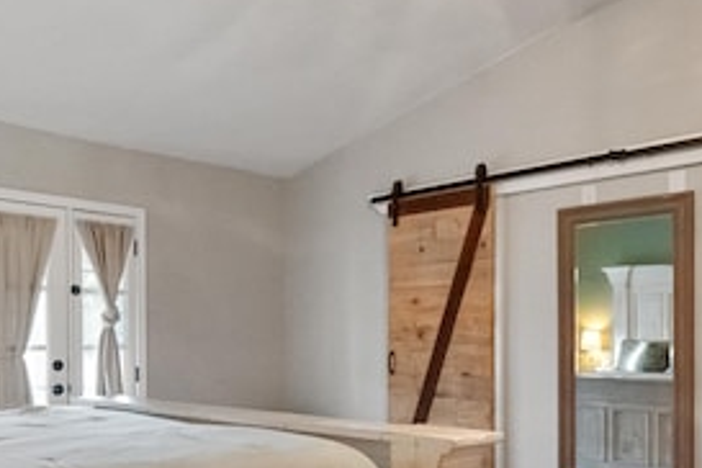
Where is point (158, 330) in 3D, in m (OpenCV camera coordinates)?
(-1.25, 0.65, 4.82)

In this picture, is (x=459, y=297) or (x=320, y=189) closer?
(x=459, y=297)

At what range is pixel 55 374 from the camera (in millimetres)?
4347

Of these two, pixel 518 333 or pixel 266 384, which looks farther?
pixel 266 384

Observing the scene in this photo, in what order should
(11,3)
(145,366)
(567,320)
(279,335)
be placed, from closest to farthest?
(11,3) → (567,320) → (145,366) → (279,335)

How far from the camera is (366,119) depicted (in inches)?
192

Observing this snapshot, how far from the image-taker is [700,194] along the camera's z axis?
3.47 m

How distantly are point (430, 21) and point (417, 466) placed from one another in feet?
8.65

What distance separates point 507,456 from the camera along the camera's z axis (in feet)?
13.5

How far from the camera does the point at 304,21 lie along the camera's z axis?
12.4 ft

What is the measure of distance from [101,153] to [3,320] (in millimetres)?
1177

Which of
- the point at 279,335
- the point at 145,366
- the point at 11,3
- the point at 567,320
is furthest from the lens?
the point at 279,335

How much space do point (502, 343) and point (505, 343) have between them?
2 centimetres

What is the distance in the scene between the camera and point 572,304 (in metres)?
3.90

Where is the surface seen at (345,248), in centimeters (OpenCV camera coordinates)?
(-2, 11, 520)

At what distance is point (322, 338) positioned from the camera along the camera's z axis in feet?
17.4

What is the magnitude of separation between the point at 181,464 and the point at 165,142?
11.1ft

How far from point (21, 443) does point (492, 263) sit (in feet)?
9.46

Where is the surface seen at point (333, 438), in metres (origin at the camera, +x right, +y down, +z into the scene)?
(-0.05, 0.64, 2.21)

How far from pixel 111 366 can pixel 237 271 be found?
3.82 ft

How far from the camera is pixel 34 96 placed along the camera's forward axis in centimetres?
403

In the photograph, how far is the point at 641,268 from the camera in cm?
372

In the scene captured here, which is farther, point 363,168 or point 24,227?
point 363,168
